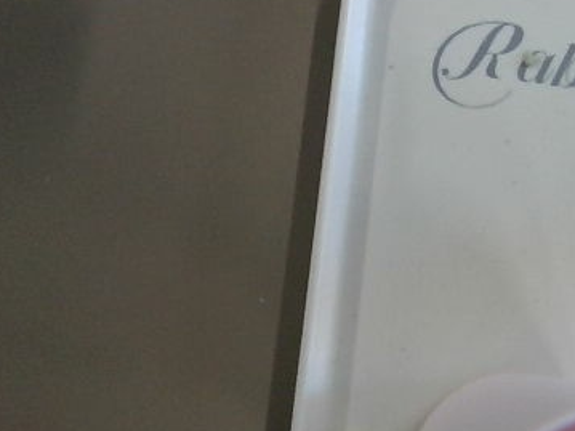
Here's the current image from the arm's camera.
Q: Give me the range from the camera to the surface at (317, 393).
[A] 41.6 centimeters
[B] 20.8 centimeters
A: [B]
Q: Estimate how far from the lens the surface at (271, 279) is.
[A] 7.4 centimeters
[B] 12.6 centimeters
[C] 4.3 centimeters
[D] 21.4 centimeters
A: [D]
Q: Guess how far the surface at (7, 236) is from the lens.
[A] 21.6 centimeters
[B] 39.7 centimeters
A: [A]
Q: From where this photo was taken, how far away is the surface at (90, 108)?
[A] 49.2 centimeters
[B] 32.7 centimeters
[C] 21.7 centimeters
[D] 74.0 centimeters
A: [C]
